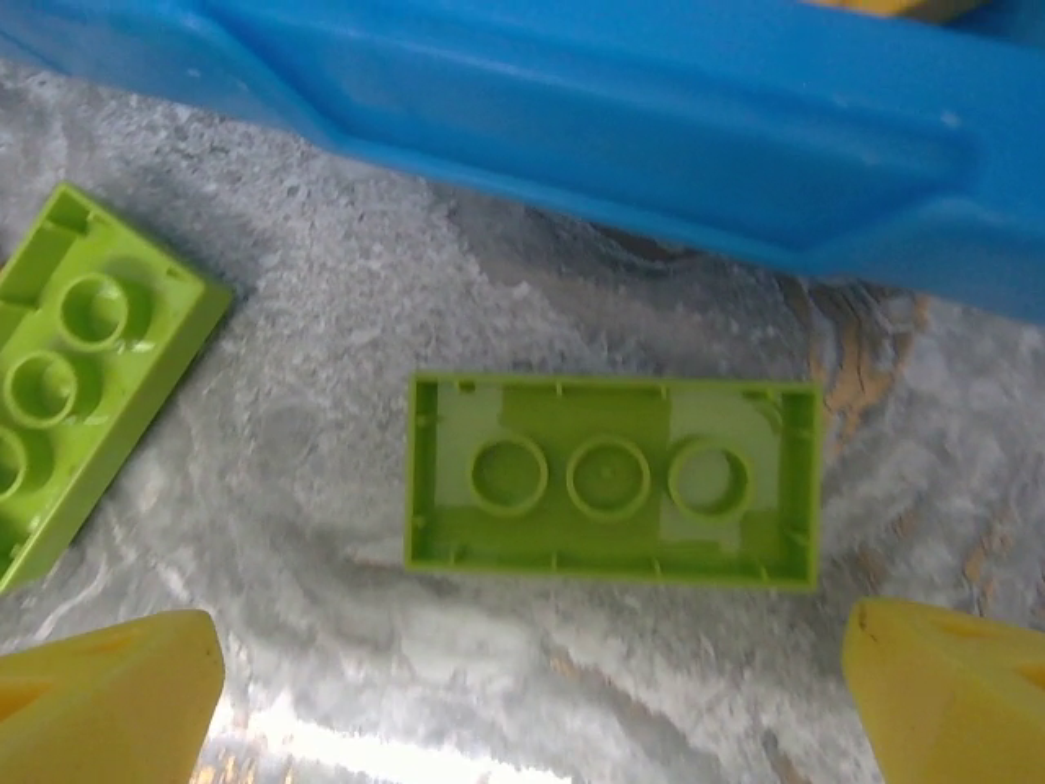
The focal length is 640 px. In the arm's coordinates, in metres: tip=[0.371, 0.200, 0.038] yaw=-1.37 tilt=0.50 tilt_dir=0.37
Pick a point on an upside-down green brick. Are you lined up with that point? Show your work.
Upside-down green brick: pixel (609, 479)
Where the gripper would land: (541, 597)
Gap right in the image ≈ 0.013 m
Gap up in the image ≈ 0.022 m
Image right, in the arm's axes = (cos(yaw), sin(yaw)) = (cos(-1.37), sin(-1.37)) = (0.199, -0.980)
Image up, in the arm's axes = (-sin(yaw), cos(yaw)) = (0.980, 0.199)
Move = gap right × image right + gap up × image up = 0.013 × (0.199, -0.980) + 0.022 × (0.980, 0.199) = (0.024, -0.008) m
Goal = tip + move = (0.371, 0.200) + (0.024, -0.008) = (0.395, 0.192) m
Distance to move = √(0.024² + (-0.008)²) = 0.025 m
Lined up (within 0.02 m)? 0.025 ≥ 0.02, so no
